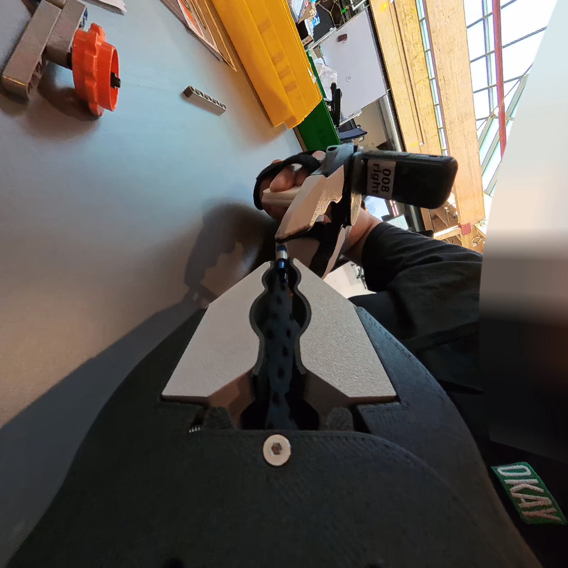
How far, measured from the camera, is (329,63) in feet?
9.98

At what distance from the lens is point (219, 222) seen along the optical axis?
221mm

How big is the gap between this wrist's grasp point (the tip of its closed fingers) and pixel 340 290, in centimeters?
272.0

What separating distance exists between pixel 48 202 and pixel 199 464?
0.13 m

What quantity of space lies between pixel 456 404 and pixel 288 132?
66.9 cm

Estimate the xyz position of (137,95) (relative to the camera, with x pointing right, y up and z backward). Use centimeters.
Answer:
(-11.0, 14.1, -17.8)

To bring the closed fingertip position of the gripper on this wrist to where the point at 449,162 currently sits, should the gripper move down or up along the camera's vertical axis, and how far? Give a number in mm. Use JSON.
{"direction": "up", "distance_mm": 87}

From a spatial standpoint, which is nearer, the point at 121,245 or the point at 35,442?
the point at 35,442

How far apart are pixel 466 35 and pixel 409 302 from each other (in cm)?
673.1

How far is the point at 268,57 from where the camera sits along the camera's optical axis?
1.413 ft

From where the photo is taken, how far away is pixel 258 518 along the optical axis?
0.136ft

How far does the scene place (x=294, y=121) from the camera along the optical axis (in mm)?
483

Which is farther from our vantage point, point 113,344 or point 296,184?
point 296,184

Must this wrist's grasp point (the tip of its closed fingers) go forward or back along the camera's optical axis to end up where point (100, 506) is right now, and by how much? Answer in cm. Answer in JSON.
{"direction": "back", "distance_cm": 11.0}

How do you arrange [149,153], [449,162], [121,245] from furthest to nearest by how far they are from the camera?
[449,162]
[149,153]
[121,245]

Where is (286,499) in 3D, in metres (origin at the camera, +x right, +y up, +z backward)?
(0.001, -0.039, -0.043)

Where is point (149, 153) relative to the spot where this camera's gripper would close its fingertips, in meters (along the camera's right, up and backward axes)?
(-0.096, 0.079, -0.018)

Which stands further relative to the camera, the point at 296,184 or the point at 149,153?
the point at 296,184

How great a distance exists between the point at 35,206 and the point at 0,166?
1.7 centimetres

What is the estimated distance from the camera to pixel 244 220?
0.26m

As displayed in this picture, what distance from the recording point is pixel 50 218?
0.11m

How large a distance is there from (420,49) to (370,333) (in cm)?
746.8

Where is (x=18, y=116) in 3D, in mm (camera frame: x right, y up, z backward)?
(-120, 75, -107)

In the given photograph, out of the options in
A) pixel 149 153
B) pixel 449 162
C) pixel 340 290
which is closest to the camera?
pixel 149 153

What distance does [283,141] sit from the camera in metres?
0.55

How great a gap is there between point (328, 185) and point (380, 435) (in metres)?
0.17

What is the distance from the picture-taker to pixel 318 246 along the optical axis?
0.23m
